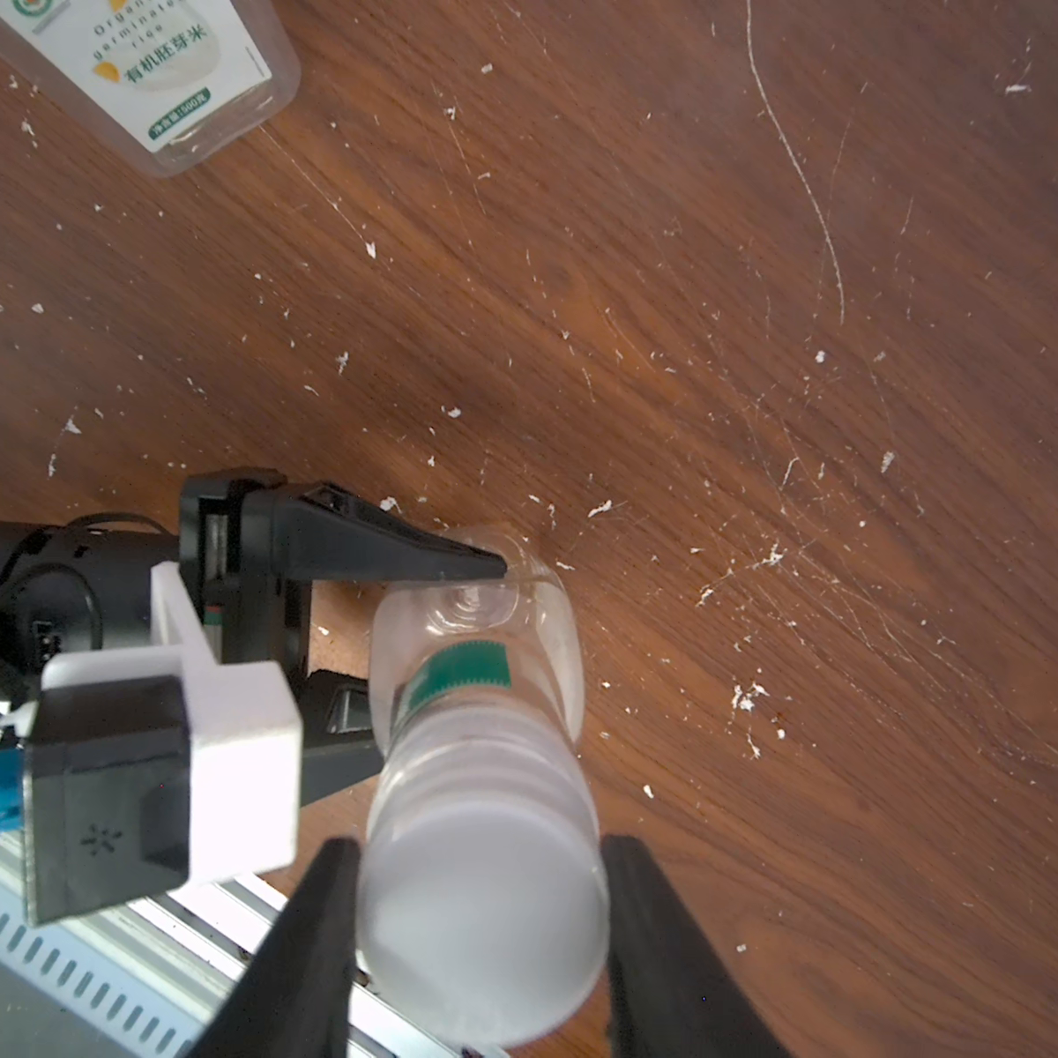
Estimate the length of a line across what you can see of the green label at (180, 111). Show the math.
Physical size ≈ 3.0 cm
Opposite edges: (149, 135), (209, 91)
Apparent size = √((209 - 149)² + (135 - 91)²) = 74 px
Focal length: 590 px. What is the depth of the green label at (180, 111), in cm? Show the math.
Distance from the camera = focal length × physical size / apparent size = 590 × 3.0 / 74 = 23.9 cm
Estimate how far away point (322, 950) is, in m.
0.070
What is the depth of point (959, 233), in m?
0.287
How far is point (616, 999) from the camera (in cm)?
8.5
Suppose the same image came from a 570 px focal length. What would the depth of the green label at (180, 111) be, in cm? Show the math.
Distance from the camera = focal length × physical size / apparent size = 570 × 3.0 / 74 = 23.1 cm
